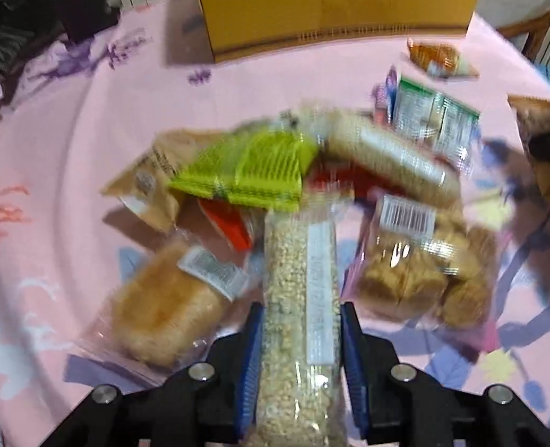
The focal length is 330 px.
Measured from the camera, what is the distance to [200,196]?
19.0 centimetres

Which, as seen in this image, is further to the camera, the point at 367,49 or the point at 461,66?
the point at 367,49

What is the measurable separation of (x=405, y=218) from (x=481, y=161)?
0.118 meters

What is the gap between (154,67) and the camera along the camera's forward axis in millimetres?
330

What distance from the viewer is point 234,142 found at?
19.9 cm

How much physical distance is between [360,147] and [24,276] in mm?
256

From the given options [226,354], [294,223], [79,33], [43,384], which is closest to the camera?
[226,354]

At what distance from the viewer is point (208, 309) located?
0.514ft

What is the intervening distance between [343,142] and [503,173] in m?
0.152

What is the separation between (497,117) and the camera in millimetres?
252

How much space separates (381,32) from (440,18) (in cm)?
8.4

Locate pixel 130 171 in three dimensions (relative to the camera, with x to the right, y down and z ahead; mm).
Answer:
(-97, -35, 203)

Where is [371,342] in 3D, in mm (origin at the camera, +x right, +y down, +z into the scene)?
(29, 36, 93)

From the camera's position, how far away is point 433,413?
58 mm

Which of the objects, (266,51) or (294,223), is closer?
(294,223)

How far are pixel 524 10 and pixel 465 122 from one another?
0.922 metres

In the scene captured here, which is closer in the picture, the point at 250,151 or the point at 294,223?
the point at 294,223

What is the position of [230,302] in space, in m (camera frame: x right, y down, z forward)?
(-0.023, 0.040, 0.163)

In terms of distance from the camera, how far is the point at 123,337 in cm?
15.2

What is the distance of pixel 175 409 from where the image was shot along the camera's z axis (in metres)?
0.064

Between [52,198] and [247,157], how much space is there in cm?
19.7

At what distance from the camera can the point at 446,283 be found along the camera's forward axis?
0.161 m

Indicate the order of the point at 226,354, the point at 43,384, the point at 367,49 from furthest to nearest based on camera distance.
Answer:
the point at 367,49 > the point at 43,384 > the point at 226,354
